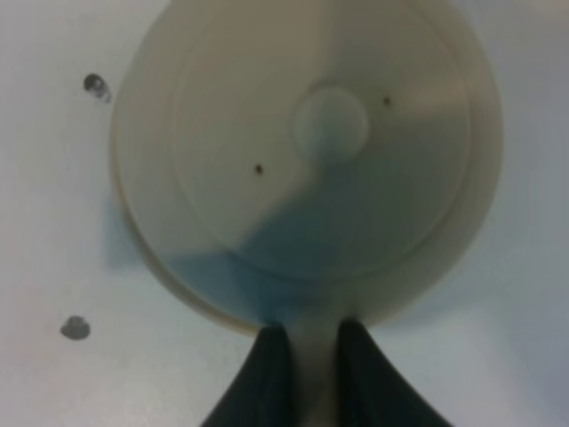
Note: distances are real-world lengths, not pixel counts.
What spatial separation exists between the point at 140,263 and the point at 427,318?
0.097 m

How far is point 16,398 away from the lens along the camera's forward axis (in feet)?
0.572

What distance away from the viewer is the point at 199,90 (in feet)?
0.531

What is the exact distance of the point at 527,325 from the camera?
18.7 centimetres

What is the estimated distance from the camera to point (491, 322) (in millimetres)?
186

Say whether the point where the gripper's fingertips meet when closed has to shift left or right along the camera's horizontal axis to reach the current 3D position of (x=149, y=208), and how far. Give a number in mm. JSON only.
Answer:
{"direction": "left", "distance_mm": 44}

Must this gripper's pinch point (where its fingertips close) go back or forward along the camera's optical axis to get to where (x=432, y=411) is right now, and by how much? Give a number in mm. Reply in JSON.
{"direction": "back", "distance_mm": 38}

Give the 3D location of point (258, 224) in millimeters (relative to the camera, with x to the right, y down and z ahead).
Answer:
(-9, 3, 164)

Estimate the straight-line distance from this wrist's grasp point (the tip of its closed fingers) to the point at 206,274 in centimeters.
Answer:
5.5

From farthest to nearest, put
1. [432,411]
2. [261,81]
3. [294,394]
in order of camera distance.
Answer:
[261,81], [294,394], [432,411]

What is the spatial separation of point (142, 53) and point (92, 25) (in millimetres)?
18

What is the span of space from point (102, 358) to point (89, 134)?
0.234 ft

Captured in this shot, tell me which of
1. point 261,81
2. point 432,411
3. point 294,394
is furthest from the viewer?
point 261,81

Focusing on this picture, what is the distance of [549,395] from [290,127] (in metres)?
0.129

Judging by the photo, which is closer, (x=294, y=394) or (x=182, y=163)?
(x=294, y=394)

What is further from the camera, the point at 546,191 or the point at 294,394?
the point at 546,191

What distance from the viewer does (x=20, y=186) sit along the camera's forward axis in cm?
16.9

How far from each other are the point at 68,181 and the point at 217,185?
47mm

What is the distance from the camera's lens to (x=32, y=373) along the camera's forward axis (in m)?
0.174

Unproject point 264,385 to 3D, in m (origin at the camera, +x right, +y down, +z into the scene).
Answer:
(-0.004, 0.028, 0.090)

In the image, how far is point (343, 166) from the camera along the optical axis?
0.164 m

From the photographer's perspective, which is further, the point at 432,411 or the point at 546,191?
the point at 546,191

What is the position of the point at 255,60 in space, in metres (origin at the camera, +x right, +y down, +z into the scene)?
(-0.009, -0.046, 0.161)

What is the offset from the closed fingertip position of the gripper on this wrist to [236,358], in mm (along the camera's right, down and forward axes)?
(-19, 17, 59)

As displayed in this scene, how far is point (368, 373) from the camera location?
93 mm

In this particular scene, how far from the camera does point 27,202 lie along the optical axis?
0.557 ft
